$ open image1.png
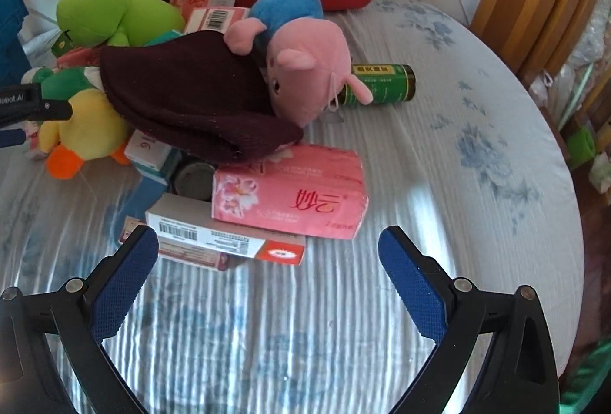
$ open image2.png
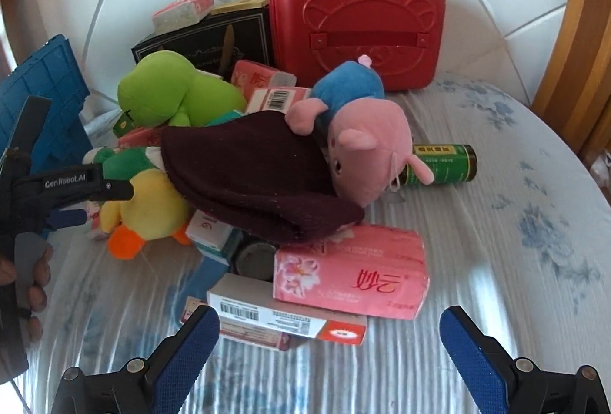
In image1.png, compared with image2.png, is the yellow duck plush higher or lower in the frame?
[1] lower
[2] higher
[2]
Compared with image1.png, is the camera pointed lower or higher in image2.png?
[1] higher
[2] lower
[1]
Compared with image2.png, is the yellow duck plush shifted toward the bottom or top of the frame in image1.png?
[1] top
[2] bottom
[1]
